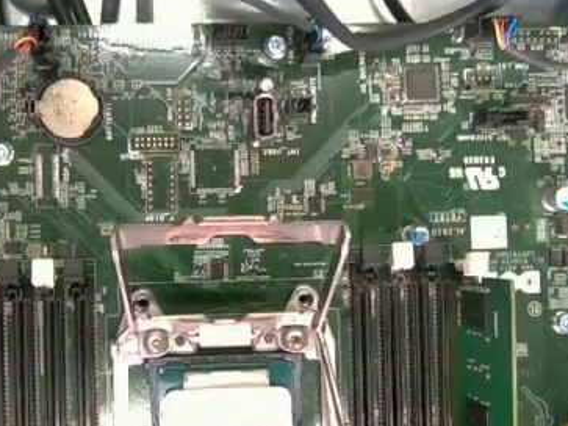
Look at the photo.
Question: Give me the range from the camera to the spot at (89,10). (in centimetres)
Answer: about 22.4 cm

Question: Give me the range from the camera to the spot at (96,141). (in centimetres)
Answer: about 20.8 cm

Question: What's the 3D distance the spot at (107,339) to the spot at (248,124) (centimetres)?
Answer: about 8.7 cm

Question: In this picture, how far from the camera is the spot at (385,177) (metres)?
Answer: about 0.222 m

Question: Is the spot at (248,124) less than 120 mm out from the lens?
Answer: no

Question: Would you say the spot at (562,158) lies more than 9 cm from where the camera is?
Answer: yes

